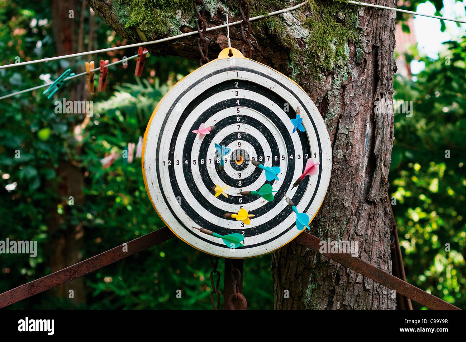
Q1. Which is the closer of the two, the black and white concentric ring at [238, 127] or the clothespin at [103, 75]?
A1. It's the black and white concentric ring.

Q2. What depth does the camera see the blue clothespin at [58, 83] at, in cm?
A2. I'd estimate 131.4 centimetres.

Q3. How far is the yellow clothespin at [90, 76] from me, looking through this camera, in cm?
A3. Estimated at 124.7 centimetres.

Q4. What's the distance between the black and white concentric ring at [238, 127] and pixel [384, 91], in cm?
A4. My estimate is 38.2 centimetres.

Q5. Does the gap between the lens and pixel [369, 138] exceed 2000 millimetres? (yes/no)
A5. No.

